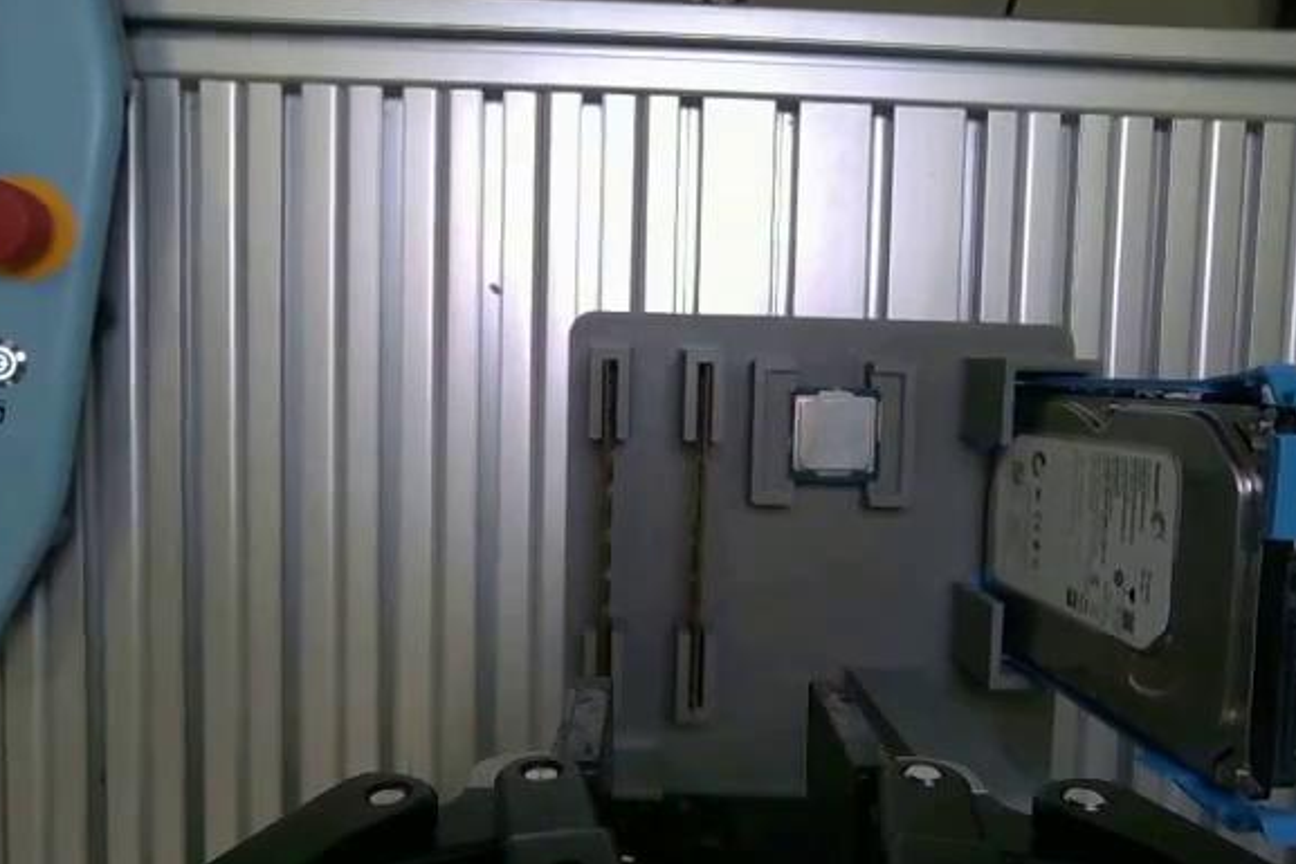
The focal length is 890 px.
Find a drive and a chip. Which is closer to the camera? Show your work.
Drive: at (1130, 555), depth ≈ 26.5 cm
Chip: at (834, 432), depth ≈ 35.0 cm
Depths: 26.5 < 35.0
Closer: drive
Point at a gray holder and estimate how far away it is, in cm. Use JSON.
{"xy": [829, 577], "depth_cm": 36.4}
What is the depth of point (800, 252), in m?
0.36
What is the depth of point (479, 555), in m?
0.36
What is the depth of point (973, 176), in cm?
36.5
